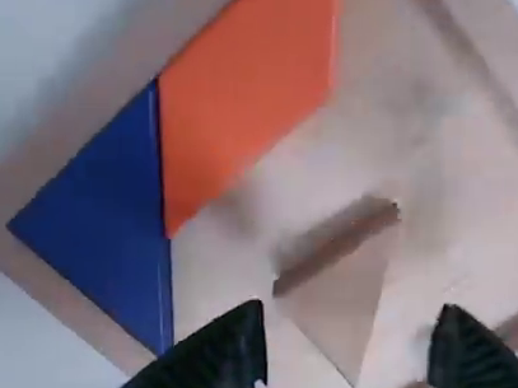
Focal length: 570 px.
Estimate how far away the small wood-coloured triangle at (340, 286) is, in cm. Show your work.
Actual span ≈ 2.3 cm
Edges: (285, 272), (379, 296)
Span in pixels = √((379 − 285)² + (296 − 272)²) = 97 px
Distance from the camera = focal length × actual span / span in pixels = 570 × 2.3 / 97 = 13.5 cm
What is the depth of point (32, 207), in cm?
12.4
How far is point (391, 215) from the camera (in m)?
0.126
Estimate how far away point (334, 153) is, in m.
0.122
